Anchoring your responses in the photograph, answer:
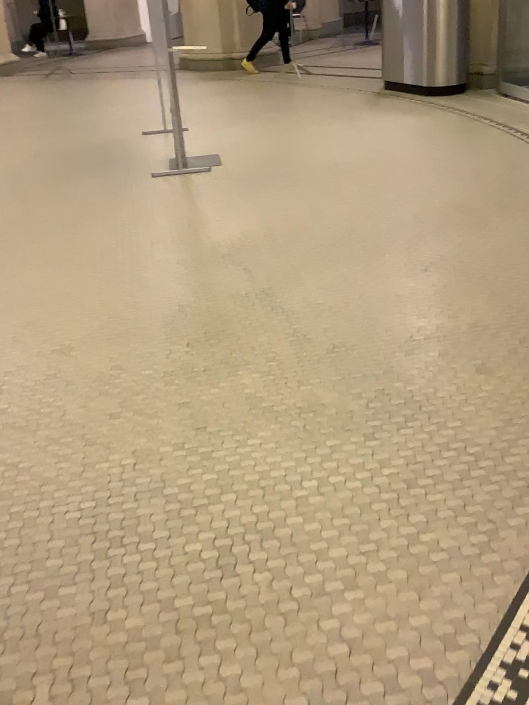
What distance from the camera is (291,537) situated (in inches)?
84.1

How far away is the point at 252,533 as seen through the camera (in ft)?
7.09

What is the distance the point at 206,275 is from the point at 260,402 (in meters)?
1.39

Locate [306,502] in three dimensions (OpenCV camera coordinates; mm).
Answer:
(118, 420, 2274)

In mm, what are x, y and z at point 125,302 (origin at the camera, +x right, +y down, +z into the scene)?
(-648, -233, 3824)

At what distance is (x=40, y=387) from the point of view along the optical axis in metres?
3.07

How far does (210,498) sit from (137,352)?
1114mm

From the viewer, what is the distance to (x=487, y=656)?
171 cm

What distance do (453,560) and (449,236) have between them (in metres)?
2.62

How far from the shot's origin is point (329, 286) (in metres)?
3.78

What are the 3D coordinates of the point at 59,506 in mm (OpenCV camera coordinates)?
(-586, 442, 2341)

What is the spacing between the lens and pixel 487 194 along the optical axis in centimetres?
492

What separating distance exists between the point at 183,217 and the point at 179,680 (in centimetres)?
364

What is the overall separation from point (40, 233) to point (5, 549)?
3.12 m

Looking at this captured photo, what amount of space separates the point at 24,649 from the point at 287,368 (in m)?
1.50

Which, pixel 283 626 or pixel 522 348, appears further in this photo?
pixel 522 348

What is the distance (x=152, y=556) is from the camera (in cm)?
210

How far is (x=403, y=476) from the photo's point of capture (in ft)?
7.72

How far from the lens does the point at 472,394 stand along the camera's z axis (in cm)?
275
